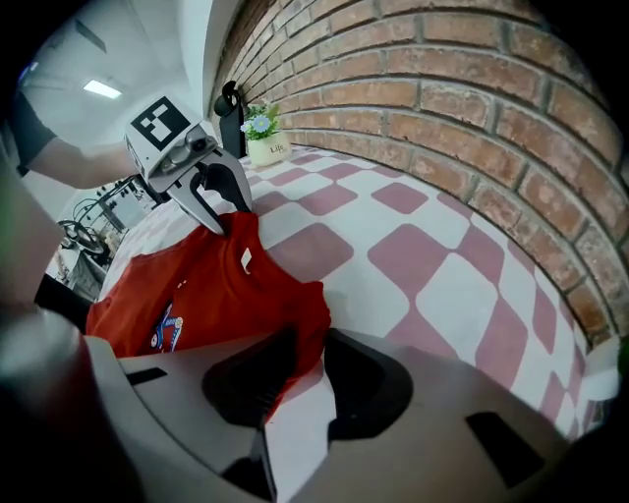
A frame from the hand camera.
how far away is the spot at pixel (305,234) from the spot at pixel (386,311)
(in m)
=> 0.122m
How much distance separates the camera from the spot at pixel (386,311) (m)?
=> 0.111m
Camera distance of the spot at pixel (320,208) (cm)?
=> 20.6cm
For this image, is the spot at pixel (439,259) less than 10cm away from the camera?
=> No
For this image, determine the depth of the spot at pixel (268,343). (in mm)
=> 76mm
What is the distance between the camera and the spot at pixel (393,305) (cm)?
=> 11.3cm
